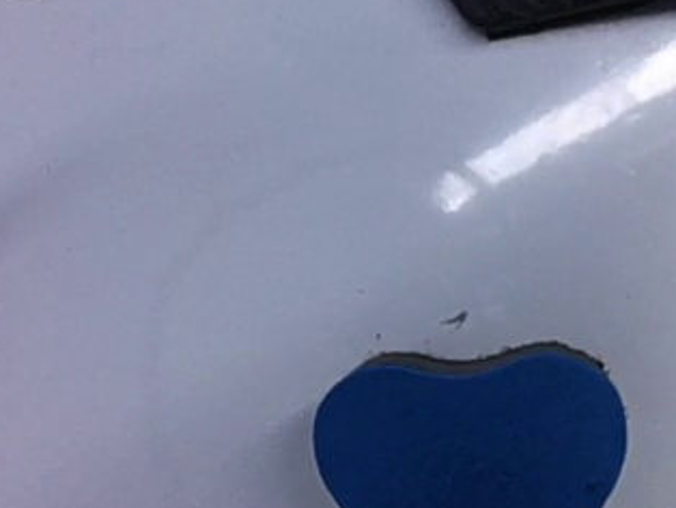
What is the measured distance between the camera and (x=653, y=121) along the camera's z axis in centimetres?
9.7

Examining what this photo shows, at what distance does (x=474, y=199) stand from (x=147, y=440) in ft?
0.214

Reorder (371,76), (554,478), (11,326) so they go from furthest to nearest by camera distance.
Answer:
(11,326), (371,76), (554,478)

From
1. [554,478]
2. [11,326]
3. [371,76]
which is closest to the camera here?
[554,478]

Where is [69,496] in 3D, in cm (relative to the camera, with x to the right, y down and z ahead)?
(-4.8, 4.3, 12.5)

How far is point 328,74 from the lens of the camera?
0.361 ft

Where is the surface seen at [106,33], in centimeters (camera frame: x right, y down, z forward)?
(-4.0, -3.6, 12.0)

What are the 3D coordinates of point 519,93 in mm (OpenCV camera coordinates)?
(25, -22, 102)

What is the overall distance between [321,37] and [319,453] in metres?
0.060

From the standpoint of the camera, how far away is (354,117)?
4.28 inches

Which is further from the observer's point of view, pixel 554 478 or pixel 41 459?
pixel 41 459

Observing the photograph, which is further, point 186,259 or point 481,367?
point 186,259

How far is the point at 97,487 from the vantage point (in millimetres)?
123

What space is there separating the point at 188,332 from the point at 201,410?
0.012m

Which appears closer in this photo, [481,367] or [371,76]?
[481,367]

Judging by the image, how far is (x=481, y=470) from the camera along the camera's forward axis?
8.5 cm

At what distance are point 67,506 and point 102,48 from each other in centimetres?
7.9

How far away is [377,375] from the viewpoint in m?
0.088

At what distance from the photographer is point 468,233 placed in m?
0.103

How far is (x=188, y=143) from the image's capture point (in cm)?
11.7

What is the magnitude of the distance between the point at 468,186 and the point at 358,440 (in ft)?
0.125

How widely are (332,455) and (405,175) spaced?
1.58 inches

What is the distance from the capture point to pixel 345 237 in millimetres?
109
